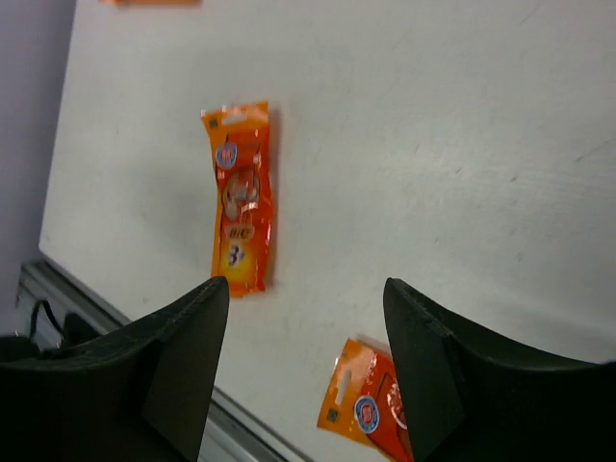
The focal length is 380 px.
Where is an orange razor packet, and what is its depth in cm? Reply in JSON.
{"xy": [238, 129], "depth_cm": 35.8}
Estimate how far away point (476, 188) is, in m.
0.258
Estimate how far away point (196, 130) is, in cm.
42.3
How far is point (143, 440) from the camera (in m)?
0.076
